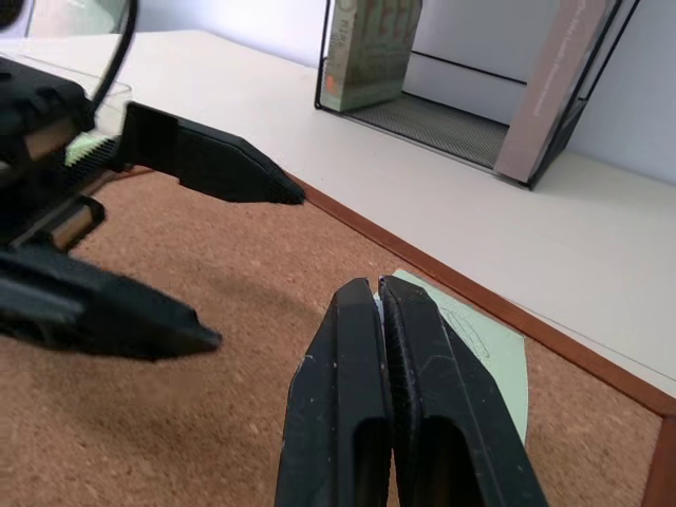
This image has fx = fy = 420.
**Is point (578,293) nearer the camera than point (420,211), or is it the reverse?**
point (578,293)

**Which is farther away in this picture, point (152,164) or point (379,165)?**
point (379,165)

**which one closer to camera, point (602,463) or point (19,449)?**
point (19,449)

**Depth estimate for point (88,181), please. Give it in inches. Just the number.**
6.1

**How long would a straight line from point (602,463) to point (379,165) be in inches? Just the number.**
12.7

